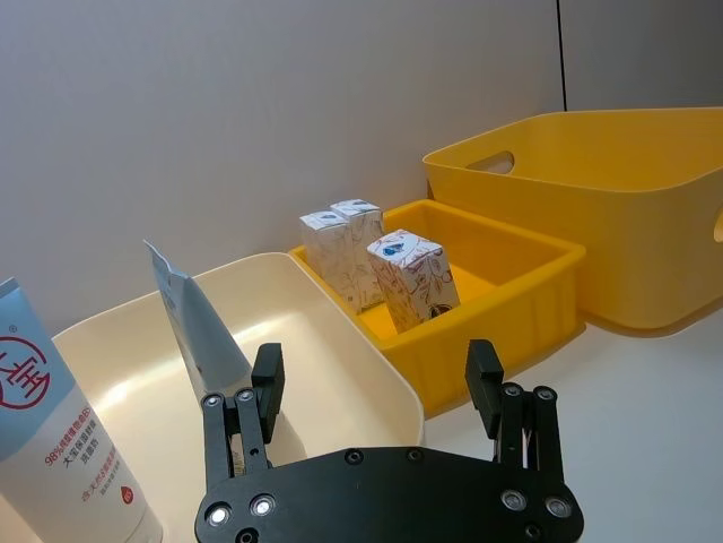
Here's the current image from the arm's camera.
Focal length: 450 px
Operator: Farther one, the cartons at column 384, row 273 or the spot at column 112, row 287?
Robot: the spot at column 112, row 287
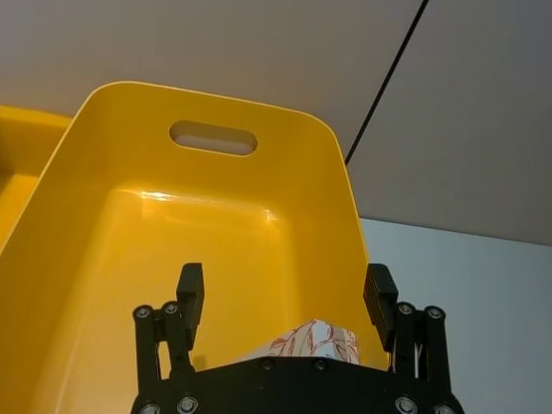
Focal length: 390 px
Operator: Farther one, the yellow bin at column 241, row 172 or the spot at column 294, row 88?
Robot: the yellow bin at column 241, row 172
